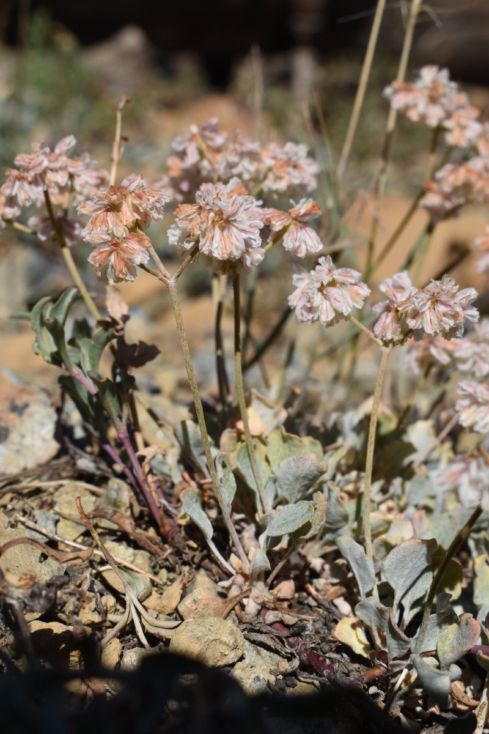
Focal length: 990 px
From where the picture was taken, the light gray rock @ (208, 641) is about 25.2 centimetres away.
Measured from the camera, the pink and white flower cluster @ (239, 163) is 29.5 centimetres away.
The camera's distance to the slender flower stalk @ (202, 421) comes out to 24.8 centimetres.
The z-distance from the camera to the fuzzy basal leaf @ (409, 570) is 26.4 centimetres.
